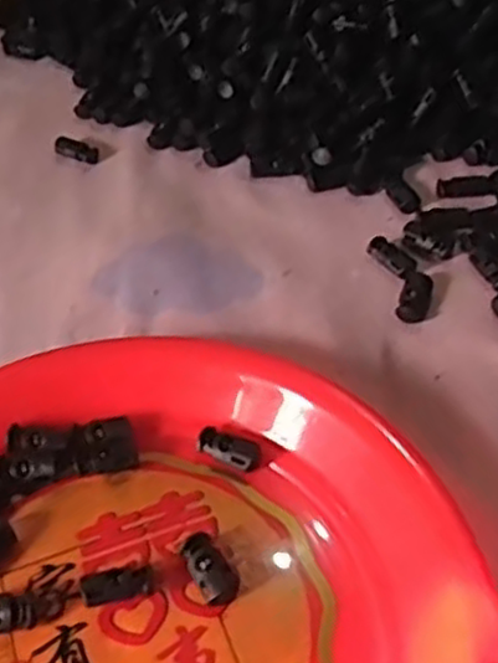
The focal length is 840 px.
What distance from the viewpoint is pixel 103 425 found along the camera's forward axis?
14.53 inches

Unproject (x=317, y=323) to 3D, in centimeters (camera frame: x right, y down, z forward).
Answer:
(3.3, -0.4, 41.4)

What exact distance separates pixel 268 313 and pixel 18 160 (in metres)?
0.20

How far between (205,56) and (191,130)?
56mm

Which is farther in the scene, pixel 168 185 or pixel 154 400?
pixel 168 185

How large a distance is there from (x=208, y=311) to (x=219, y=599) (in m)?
0.15

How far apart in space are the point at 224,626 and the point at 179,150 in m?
0.30

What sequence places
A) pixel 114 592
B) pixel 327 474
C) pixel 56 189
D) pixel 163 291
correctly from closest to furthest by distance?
pixel 114 592 < pixel 327 474 < pixel 163 291 < pixel 56 189

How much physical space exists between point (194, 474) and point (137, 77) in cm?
28.4

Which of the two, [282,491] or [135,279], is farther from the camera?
[135,279]

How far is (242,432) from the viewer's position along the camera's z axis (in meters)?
0.36

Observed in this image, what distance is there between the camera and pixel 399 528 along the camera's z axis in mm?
325

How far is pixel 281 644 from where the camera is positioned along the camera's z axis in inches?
12.06

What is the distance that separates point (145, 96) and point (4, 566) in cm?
31.1

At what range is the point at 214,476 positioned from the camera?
35.8 cm

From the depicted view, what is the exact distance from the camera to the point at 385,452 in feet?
1.13

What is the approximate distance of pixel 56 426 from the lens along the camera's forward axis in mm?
369

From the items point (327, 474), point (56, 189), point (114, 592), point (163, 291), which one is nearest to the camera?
point (114, 592)

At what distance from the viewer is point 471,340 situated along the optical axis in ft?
1.34

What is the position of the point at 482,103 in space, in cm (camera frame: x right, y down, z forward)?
(14.0, -13.7, 50.4)

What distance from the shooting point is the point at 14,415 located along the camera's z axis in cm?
36.9

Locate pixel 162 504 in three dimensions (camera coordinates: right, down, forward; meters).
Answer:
(-0.036, 0.072, 0.348)
